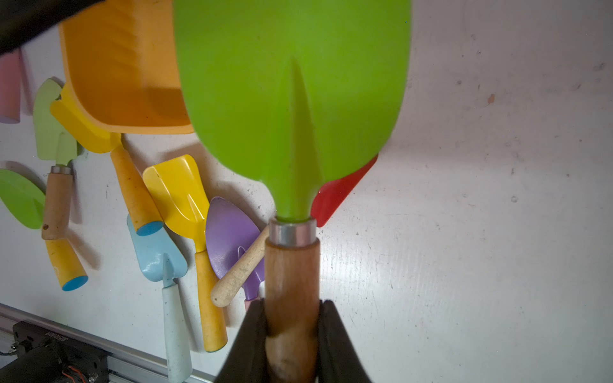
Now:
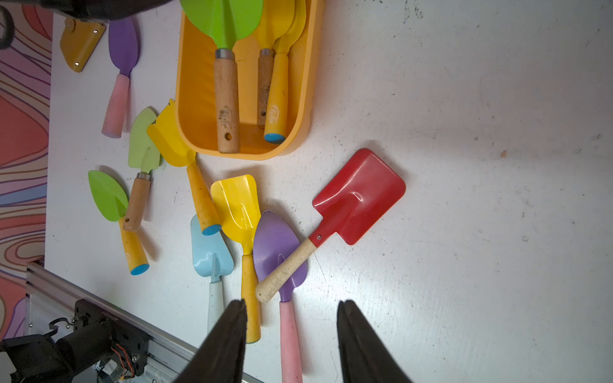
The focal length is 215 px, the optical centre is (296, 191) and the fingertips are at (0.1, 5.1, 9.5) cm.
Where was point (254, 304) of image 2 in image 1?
[215, 307]
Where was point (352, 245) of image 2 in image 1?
[322, 227]
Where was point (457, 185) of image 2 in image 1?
[438, 143]
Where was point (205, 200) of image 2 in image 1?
[137, 192]
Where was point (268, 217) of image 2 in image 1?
[218, 205]
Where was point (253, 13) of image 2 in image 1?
out of view
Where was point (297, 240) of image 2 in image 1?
[257, 228]
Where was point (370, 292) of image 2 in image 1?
[345, 277]
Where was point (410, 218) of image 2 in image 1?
[385, 189]
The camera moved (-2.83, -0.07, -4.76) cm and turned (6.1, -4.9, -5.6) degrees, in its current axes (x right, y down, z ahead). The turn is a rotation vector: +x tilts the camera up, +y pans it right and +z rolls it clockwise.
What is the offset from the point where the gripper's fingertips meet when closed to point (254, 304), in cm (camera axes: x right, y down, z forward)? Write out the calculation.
Match in image 1: (215, 307)
Lens distortion: small
Corrected for the turn = (215, 307) rotated by (-6.1, 4.9, 5.6) degrees = (219, 326)
Disparity in x = 219 - 254 = -35 px
Pixels from centre = 219 - 296 = -77 px
Depth = (focal length · move right - pixels from centre · move ahead) / disparity = (215 · (-2.83) - (-77) · (-4.76)) / (-35) = (-608.45 - 366.52) / (-35) = -974.97 / (-35) = 27.9 cm
Right of the camera ≈ -5.4 cm
Down from the camera ≈ 13.7 cm
From the fingertips = (right, down, depth) - fingertips = (-5.4, 13.7, 27.9) - (0.1, 5.1, 9.5) = (-5.5, 8.6, 18.4) cm
If I closed now, would that point be between the fingertips? no
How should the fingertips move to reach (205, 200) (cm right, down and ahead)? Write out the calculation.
Match in image 1: (137, 192)
Lens distortion: small
Corrected for the turn = (137, 192) rotated by (-6.1, 4.9, 5.6) degrees = (163, 200)
Disparity in x = 163 - 205 = -42 px
Pixels from centre = 163 - 296 = -133 px
Depth = (focal length · move right - pixels from centre · move ahead) / disparity = (215 · (-2.83) - (-133) · (-4.76)) / (-42) = (-608.45 - 633.08) / (-42) = -1241.53 / (-42) = 29.6 cm
Right of the camera = (x - centre x) · depth / focal length = (205 - 296) · 29.6 / 215 = -12.5 cm
Down from the camera = (y - centre y) · depth / focal length = (200 - 191) · 29.6 / 215 = 1.2 cm
From the fingertips = (right, down, depth) - fingertips = (-12.5, 1.2, 29.6) - (0.1, 5.1, 9.5) = (-12.6, -3.9, 20.1) cm
If I closed now, would that point be between the fingertips? no
